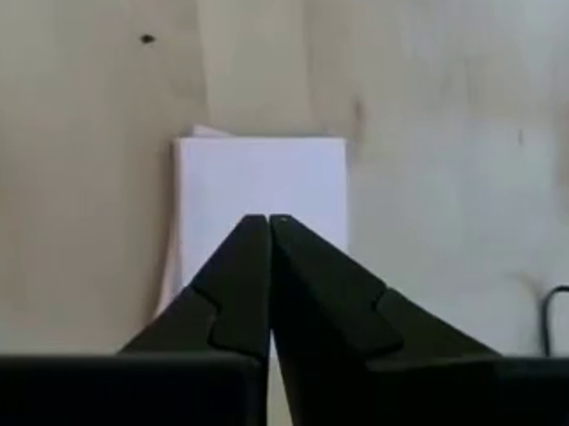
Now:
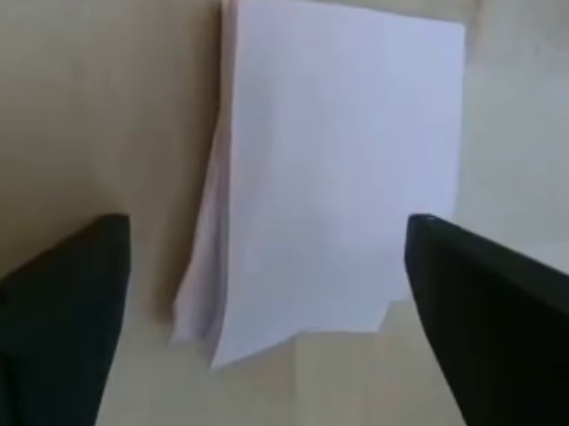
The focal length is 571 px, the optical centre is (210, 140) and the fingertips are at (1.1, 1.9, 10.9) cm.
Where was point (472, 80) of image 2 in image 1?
[363, 177]
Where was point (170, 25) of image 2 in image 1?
[142, 158]
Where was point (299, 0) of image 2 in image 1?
[222, 137]
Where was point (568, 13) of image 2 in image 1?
[440, 120]
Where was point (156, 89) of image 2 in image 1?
[134, 196]
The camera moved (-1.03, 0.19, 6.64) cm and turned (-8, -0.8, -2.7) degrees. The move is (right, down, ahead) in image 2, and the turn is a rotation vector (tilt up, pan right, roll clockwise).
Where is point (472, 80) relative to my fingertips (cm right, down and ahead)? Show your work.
Same point in image 1: (363, 177)
Lens distortion: small
Corrected for the turn = (363, 177) rotated by (8, 0.8, 2.7) degrees = (372, 105)
Disparity in x = 372 - 472 = -100 px
Pixels from centre = 372 - 210 = 162 px
Depth = (focal length · move right - pixels from centre · move ahead) / disparity = (571 · (-1.03) - 162 · 6.64) / (-100) = (-588.13 - 1075.68) / (-100) = -1663.81 / (-100) = 16.6 cm
Right of the camera = (x - centre x) · depth / focal length = (472 - 210) · 16.6 / 571 = 7.6 cm
Down from the camera = (y - centre y) · depth / focal length = (80 - 140) · 16.6 / 571 = -1.7 cm
From the fingertips = (right, down, depth) - fingertips = (7.6, -1.7, 16.6) - (1.1, 1.9, 10.9) = (6.5, -3.6, 5.7) cm
Between the fingers? no
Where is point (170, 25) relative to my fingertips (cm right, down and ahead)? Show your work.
Same point in image 1: (142, 158)
Lens distortion: small
Corrected for the turn = (142, 158) rotated by (8, 0.8, 2.7) degrees = (151, 75)
Disparity in y = 75 - 25 = 50 px
Pixels from centre = 75 - 140 = -65 px
Depth = (focal length · move down - pixels from centre · move ahead) / disparity = (571 · 0.19 - (-65) · 6.64) / 50 = (108.49 - (-431.6)) / 50 = 540.09 / 50 = 10.8 cm
Right of the camera = (x - centre x) · depth / focal length = (170 - 210) · 10.8 / 571 = -0.8 cm
Down from the camera = (y - centre y) · depth / focal length = (25 - 140) · 10.8 / 571 = -2.2 cm
From the fingertips = (right, down, depth) - fingertips = (-0.8, -2.2, 10.8) - (1.1, 1.9, 10.9) = (-1.9, -4.1, -0.1) cm
Between the fingers? no
